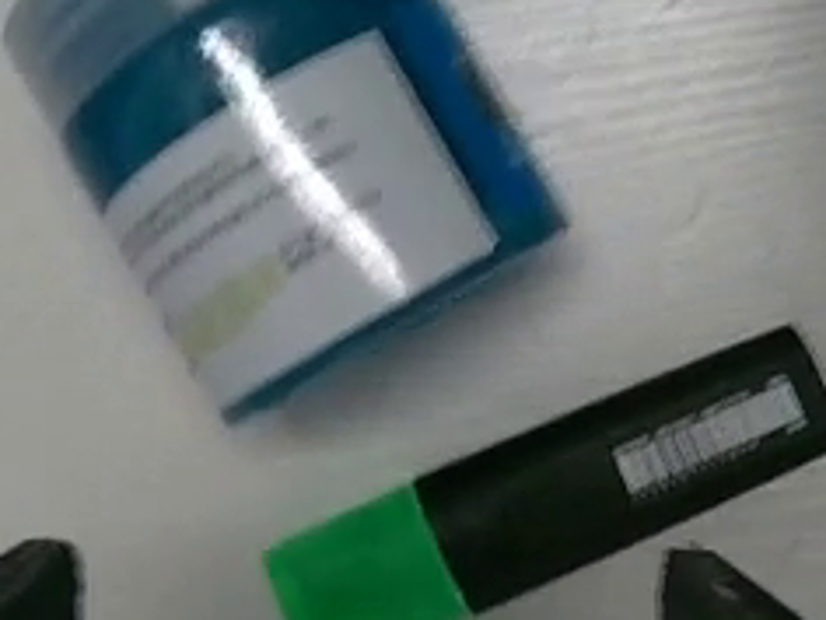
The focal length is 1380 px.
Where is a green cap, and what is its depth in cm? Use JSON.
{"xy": [362, 583], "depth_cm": 24.8}
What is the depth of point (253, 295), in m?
0.194
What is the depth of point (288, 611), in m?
0.251
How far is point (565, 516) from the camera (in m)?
0.242
